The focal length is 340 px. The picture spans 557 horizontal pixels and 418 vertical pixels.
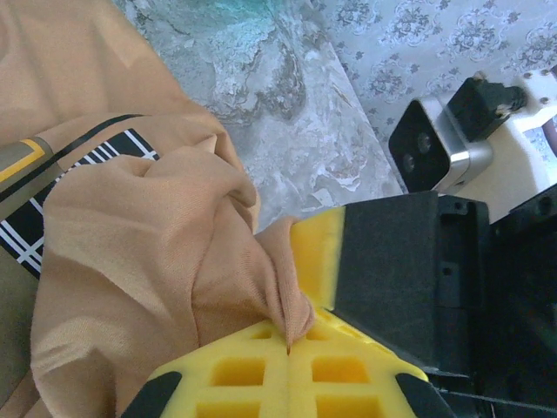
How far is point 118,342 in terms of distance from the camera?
0.10 meters

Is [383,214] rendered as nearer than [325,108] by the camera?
Yes

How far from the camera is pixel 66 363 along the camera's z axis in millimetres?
103

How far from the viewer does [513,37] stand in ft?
1.45

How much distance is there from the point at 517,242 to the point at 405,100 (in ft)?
1.59

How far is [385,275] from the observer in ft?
0.33

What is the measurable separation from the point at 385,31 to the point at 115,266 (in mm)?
525

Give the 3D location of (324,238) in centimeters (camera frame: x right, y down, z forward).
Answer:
(1.3, 0.9, 11.0)

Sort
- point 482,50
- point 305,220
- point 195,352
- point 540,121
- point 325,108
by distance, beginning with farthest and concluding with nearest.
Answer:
point 482,50, point 325,108, point 540,121, point 305,220, point 195,352

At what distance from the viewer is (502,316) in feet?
0.31

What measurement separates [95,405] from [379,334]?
9.2 centimetres

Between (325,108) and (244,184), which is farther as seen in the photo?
(325,108)

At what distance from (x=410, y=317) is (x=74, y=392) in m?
0.11

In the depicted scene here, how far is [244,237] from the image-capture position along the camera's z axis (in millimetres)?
103

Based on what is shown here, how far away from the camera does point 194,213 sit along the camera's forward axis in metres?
0.10

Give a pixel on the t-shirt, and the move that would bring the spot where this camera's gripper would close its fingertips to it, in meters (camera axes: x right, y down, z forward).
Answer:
(147, 262), offset (-0.040, -0.020, 0.004)

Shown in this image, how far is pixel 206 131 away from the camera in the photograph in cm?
20.1

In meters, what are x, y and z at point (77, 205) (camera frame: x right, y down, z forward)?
(-0.066, -0.001, 0.110)
